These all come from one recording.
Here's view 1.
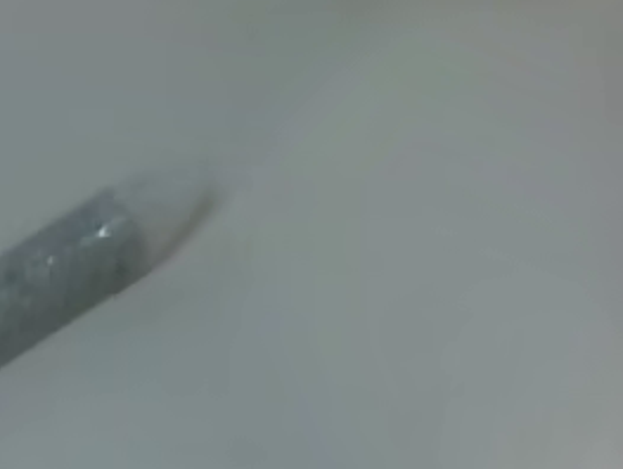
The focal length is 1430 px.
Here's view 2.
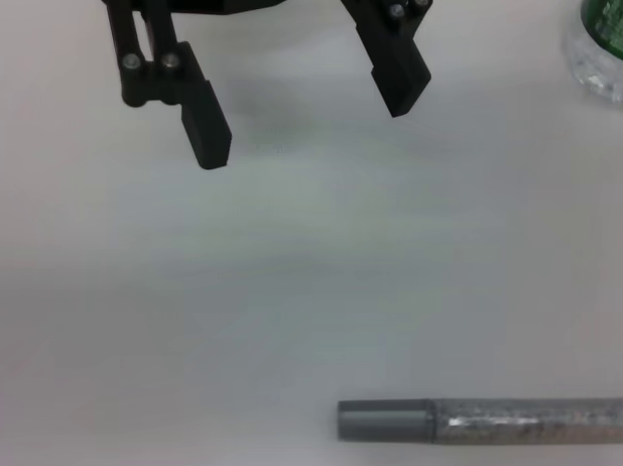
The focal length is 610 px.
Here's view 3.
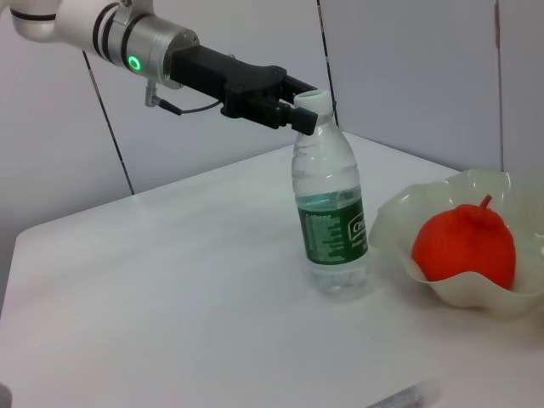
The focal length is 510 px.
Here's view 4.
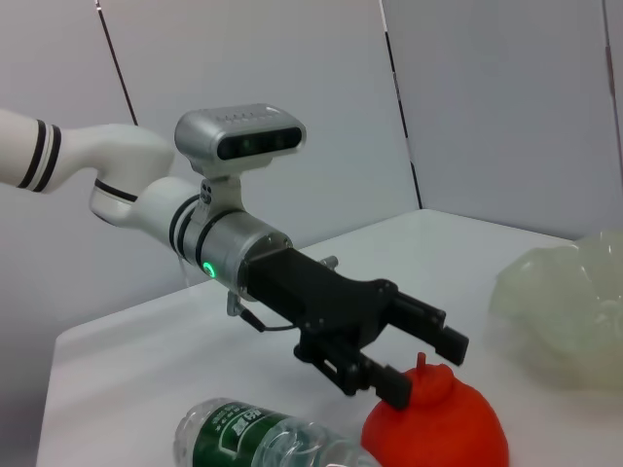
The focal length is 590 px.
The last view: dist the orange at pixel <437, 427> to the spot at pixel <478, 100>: 53.7 cm
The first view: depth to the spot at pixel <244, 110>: 26.5 cm
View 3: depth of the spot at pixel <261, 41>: 88.2 cm
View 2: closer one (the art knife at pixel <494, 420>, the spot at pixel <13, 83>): the art knife at pixel <494, 420>
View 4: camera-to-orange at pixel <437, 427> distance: 34.2 cm
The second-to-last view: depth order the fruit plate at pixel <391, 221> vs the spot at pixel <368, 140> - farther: the spot at pixel <368, 140>
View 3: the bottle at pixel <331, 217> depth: 44.8 cm
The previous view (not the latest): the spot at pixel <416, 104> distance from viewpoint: 75.2 cm
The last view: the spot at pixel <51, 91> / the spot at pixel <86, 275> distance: 25.3 cm
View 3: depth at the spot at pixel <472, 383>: 36.3 cm
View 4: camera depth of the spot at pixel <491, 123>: 76.5 cm
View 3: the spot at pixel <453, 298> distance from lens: 42.0 cm
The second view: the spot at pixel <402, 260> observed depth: 24.5 cm
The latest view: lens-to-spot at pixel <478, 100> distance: 77.4 cm
